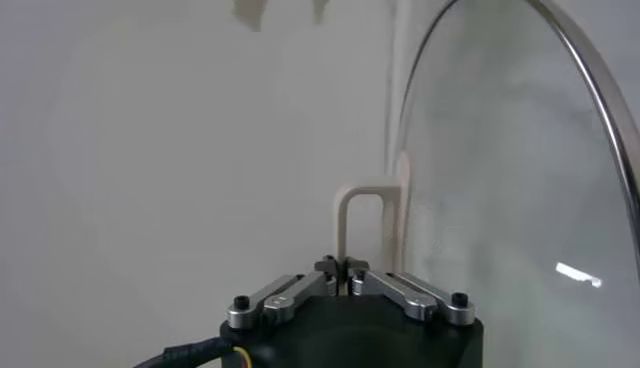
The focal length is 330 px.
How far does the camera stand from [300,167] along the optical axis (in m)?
0.629

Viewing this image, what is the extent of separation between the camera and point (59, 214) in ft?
2.123

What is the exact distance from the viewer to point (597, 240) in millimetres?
145

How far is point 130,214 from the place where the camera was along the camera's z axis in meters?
0.646

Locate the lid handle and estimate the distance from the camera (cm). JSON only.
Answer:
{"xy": [361, 225], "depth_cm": 65.6}

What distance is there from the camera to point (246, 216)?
0.649 meters

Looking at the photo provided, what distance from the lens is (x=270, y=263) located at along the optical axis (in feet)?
2.196

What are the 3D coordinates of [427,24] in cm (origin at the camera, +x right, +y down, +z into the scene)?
(11.9, -18.5, 37.1)

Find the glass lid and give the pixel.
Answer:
(521,179)

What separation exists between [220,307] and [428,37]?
626mm

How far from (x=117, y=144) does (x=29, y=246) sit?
0.965 feet

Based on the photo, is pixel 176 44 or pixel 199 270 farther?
pixel 199 270

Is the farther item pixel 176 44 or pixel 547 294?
pixel 176 44

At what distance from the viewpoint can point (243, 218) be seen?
64.9 centimetres

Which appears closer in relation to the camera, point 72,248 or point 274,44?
point 274,44

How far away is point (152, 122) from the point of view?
605 millimetres

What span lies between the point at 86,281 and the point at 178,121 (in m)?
0.396

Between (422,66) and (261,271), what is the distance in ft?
1.608

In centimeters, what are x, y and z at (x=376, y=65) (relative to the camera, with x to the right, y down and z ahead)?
(9.6, -21.8, 59.0)
